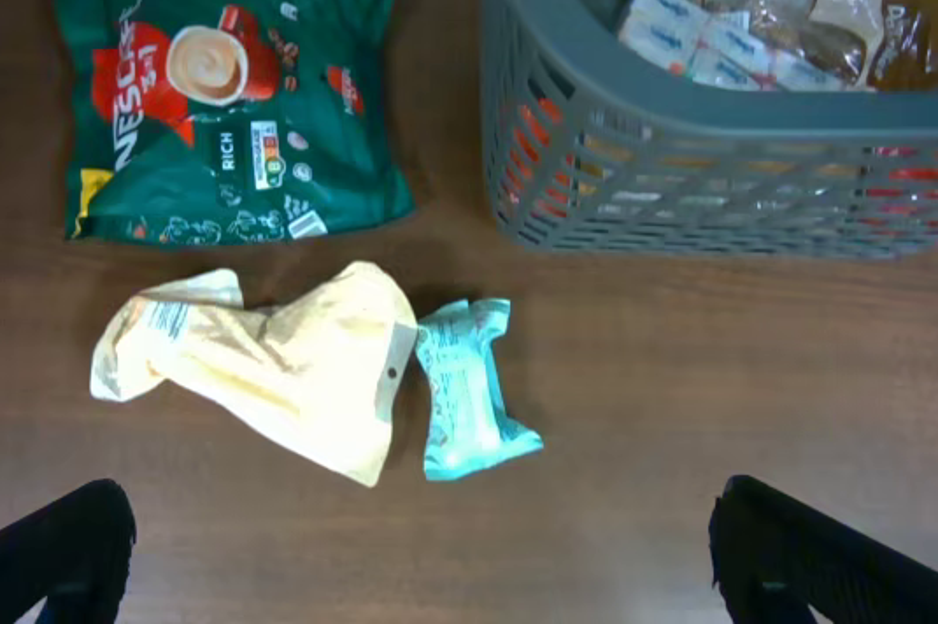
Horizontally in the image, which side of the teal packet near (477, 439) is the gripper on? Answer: left
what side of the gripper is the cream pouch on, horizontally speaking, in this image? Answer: left
